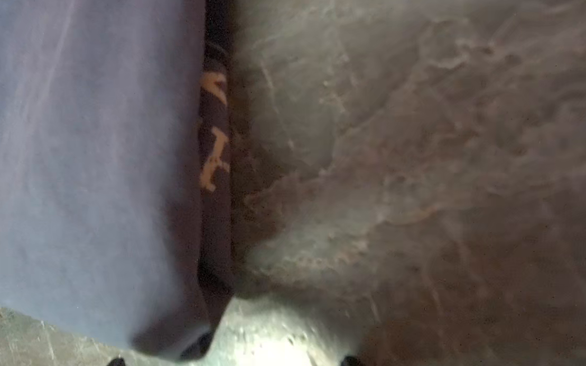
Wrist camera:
Query: am i right that point (526, 12) is further from camera than point (248, 335)
Result: nope
Query: Is point (515, 88) more remote from the camera than point (288, 231)?
Result: nope
Query: Range to point (481, 111) in m?
Result: 0.085 m
Query: How far is point (385, 154) away from point (481, 111) in m?
Result: 0.021 m
Query: How far into the scene is point (421, 144), counting from the camera in m?
Result: 0.090 m
